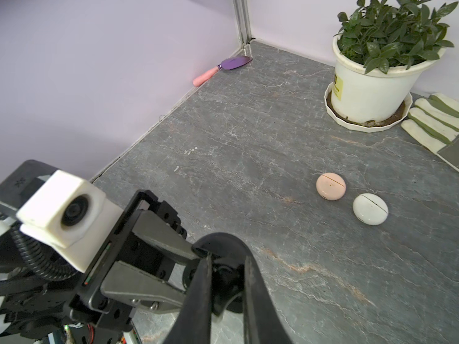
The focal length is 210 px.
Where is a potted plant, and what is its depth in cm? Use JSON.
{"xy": [389, 42], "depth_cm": 33.4}
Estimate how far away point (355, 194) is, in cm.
38.3
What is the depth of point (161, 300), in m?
0.14
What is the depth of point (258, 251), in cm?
37.2
